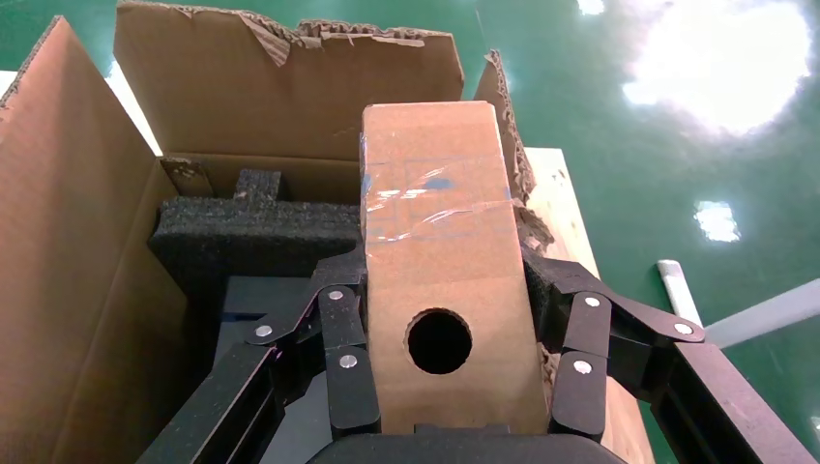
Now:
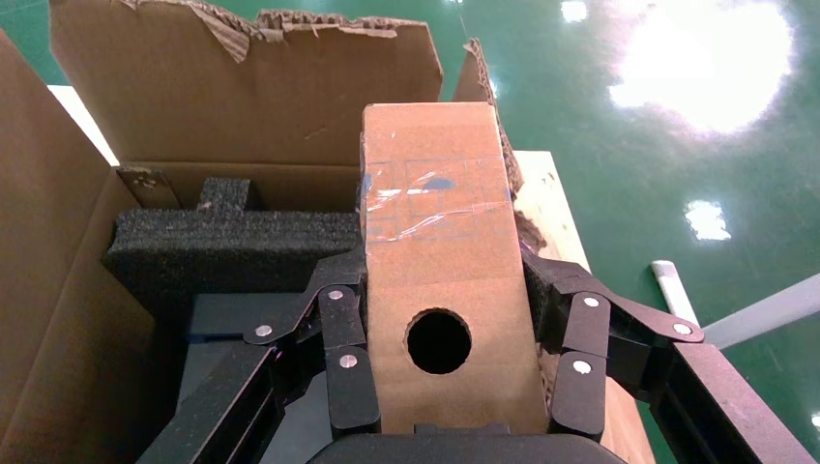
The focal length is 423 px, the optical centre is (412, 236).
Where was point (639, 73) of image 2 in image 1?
[653, 73]
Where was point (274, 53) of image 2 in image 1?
[311, 59]
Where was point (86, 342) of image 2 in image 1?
[135, 316]
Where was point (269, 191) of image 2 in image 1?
[297, 182]
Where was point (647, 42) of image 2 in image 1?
[663, 41]
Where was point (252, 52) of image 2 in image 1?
[292, 57]
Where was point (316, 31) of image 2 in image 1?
[351, 39]
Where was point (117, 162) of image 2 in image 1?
[161, 153]
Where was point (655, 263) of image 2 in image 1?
[661, 262]
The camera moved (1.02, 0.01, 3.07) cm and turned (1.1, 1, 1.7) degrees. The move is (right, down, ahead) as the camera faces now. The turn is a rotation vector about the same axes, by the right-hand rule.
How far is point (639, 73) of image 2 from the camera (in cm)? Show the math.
In image 1: (653, 73)
Lens distortion: small
With the camera's turn undone = (653, 73) rotated by (-1.1, -1, -1.7) degrees = (637, 77)
Parallax in y = 77 - 73 = 4 px, too small to triangulate
Estimated depth ≈ 182.8 cm
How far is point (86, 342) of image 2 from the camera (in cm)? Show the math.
In image 1: (135, 316)
Lens distortion: small
With the camera's turn undone = (135, 316) rotated by (-1.1, -1, -1.7) degrees = (126, 334)
Parallax in x = 126 - 86 = 40 px
Pixels from centre = 126 - 412 = -286 px
Depth = (focal length × move right - pixels from centre × move ahead) / parallax = (423 × 1.02 - (-286) × 3.07) / 40 = (431.46 - (-878.02)) / 40 = 1309.48 / 40 = 32.7 cm
